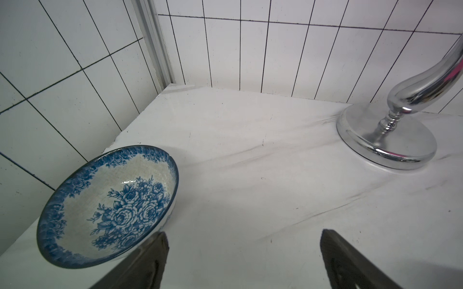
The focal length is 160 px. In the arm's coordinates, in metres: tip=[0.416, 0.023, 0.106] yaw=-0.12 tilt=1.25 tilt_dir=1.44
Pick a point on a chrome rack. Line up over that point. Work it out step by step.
Chrome rack: at (386, 140)
Going straight down, the gripper lands at: (235, 268)
Error right in the picture ≈ 0.236 m
Error up in the picture ≈ 0.153 m
Picture right, in the arm's axes = (cos(yaw), sin(yaw)) = (cos(-0.12), sin(-0.12)) = (0.993, -0.120)
Picture up, in the arm's axes = (-sin(yaw), cos(yaw)) = (0.120, 0.993)
Move = error right × picture right + error up × picture up = 0.236 × (0.993, -0.120) + 0.153 × (0.120, 0.993) = (0.253, 0.124) m
New position = tip + move = (0.416, 0.023) + (0.253, 0.124) = (0.669, 0.147) m
Distance to move = √(0.253² + 0.124²) = 0.282 m
Lined up to begin with (within 0.02 m)? 0.282 ≥ 0.02, so no
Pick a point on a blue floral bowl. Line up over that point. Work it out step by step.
Blue floral bowl: at (107, 207)
Going straight down, the gripper lands at: (235, 268)
Error right in the picture ≈ -0.151 m
Error up in the picture ≈ 0.054 m
Picture right, in the arm's axes = (cos(yaw), sin(yaw)) = (cos(-0.12), sin(-0.12)) = (0.993, -0.120)
Picture up, in the arm's axes = (-sin(yaw), cos(yaw)) = (0.120, 0.993)
Move = error right × picture right + error up × picture up = -0.151 × (0.993, -0.120) + 0.054 × (0.120, 0.993) = (-0.143, 0.072) m
New position = tip + move = (0.416, 0.023) + (-0.143, 0.072) = (0.273, 0.095) m
Distance to move = √((-0.143)² + 0.072²) = 0.160 m
Lined up to begin with (within 0.02 m)? 0.160 ≥ 0.02, so no
